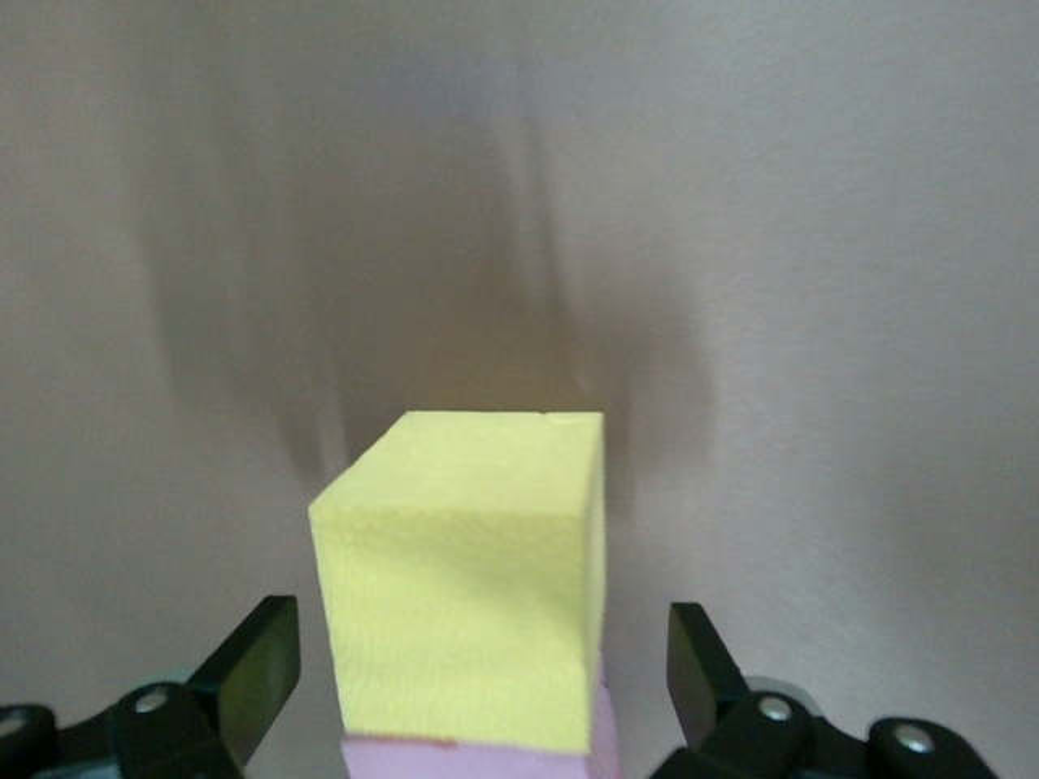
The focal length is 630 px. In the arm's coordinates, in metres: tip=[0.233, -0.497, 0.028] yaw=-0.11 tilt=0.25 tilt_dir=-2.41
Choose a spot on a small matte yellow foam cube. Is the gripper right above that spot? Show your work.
Small matte yellow foam cube: at (460, 544)
Going straight down, the gripper lands at: (485, 634)
Gap right in the image: about 0.004 m
Gap up in the image: about 0.043 m
Image right, in the arm's axes = (cos(yaw), sin(yaw)) = (cos(-0.11), sin(-0.11)) = (0.994, -0.110)
Image up, in the arm's axes = (-sin(yaw), cos(yaw)) = (0.110, 0.994)
Move = gap right * image right + gap up * image up = 0.004 * (0.994, -0.110) + 0.043 * (0.110, 0.994) = (0.009, 0.042) m
Goal = tip + move = (0.233, -0.497) + (0.009, 0.042) = (0.242, -0.455) m
Length of the move = sqrt(0.009^2 + 0.042^2) = 0.043 m
Lined up (within 0.02 m)? 0.043 >= 0.02, so no
